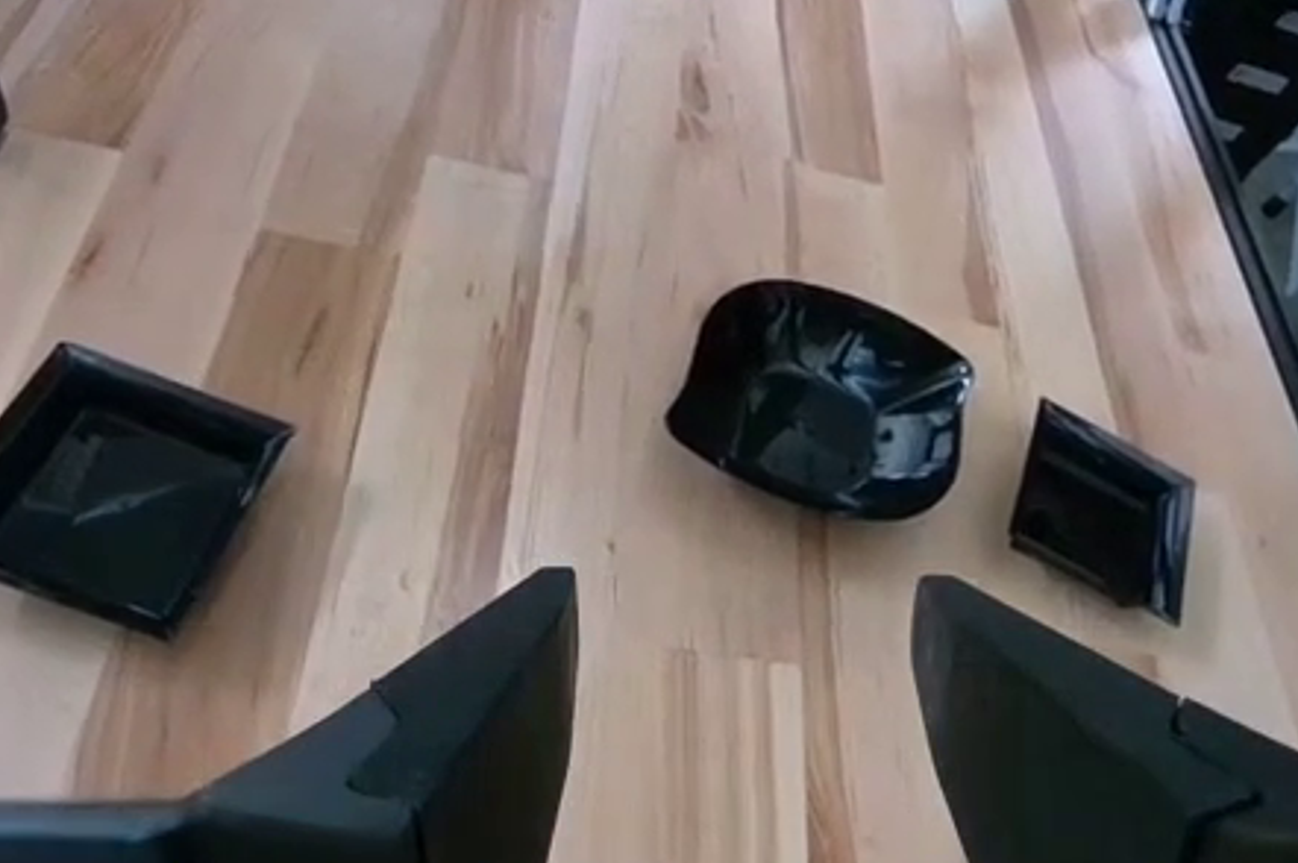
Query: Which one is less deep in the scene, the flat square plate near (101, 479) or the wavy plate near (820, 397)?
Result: Going with the flat square plate.
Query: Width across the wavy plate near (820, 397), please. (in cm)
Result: The wavy plate near (820, 397): about 8.8 cm.
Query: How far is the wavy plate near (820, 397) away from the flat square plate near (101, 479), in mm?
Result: About 195 mm.
